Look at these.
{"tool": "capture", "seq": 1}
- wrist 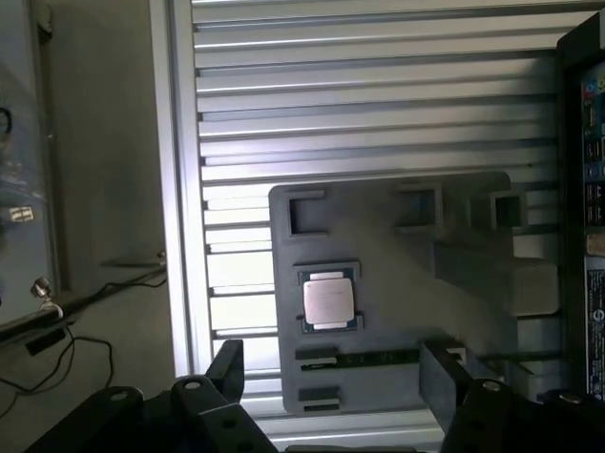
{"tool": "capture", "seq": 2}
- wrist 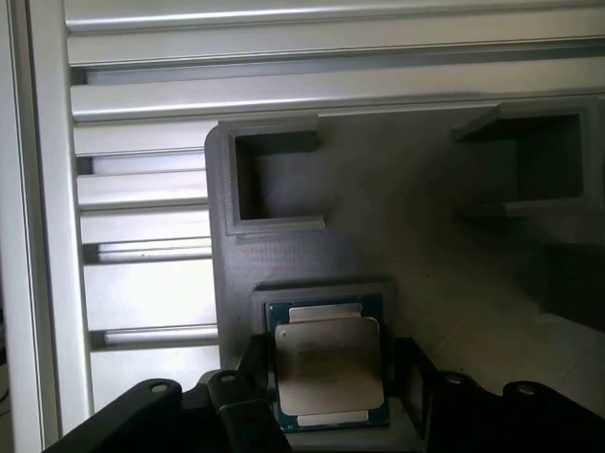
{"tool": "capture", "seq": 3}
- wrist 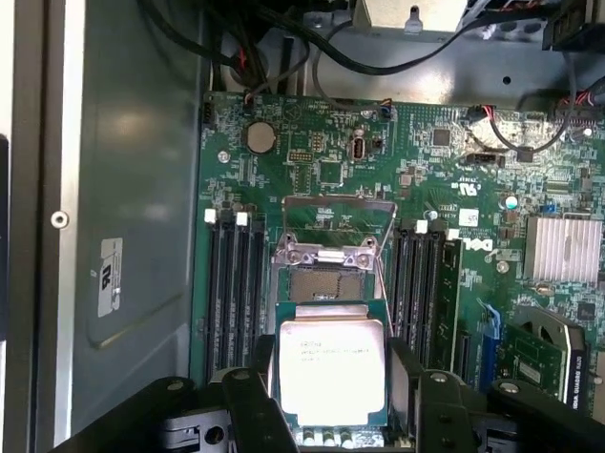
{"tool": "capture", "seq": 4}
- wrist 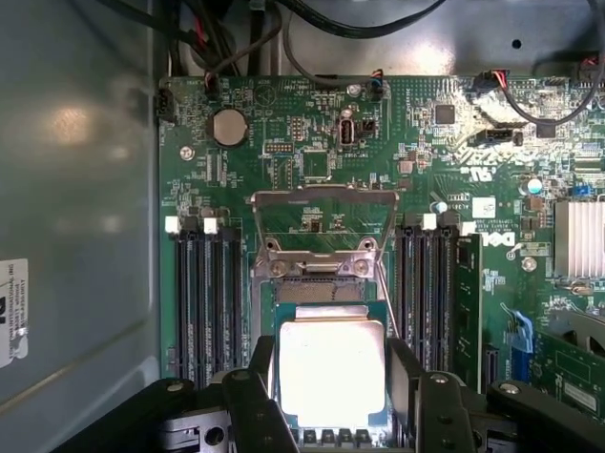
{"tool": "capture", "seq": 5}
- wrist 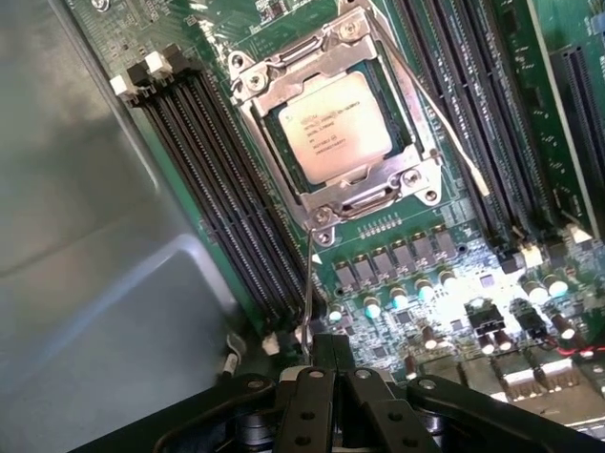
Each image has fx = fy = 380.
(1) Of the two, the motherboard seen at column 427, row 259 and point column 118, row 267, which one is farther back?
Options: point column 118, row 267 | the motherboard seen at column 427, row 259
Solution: the motherboard seen at column 427, row 259
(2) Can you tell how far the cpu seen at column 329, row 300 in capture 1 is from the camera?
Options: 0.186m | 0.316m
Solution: 0.316m
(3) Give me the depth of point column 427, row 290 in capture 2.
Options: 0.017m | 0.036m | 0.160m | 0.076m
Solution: 0.160m
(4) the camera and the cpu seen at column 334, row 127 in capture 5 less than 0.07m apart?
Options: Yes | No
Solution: No
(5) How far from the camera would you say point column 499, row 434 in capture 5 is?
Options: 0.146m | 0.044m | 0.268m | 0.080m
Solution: 0.080m
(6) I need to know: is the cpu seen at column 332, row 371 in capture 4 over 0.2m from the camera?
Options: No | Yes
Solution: No
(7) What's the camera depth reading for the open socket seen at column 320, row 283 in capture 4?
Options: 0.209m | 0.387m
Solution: 0.209m
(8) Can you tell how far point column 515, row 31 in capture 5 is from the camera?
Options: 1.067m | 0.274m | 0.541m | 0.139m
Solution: 0.139m
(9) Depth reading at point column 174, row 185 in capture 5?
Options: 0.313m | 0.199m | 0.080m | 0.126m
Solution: 0.199m
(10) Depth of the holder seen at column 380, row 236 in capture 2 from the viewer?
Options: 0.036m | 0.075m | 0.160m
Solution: 0.160m
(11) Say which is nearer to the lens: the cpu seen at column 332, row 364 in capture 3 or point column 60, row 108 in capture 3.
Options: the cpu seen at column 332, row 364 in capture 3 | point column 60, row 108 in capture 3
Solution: point column 60, row 108 in capture 3
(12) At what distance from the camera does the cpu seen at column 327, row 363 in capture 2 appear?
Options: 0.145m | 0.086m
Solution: 0.145m
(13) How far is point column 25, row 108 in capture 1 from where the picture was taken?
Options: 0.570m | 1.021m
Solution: 1.021m
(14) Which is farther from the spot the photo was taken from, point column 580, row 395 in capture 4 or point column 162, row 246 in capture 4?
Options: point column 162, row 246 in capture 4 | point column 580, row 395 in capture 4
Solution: point column 162, row 246 in capture 4
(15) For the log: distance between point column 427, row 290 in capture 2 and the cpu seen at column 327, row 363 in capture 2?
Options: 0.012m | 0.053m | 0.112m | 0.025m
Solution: 0.053m
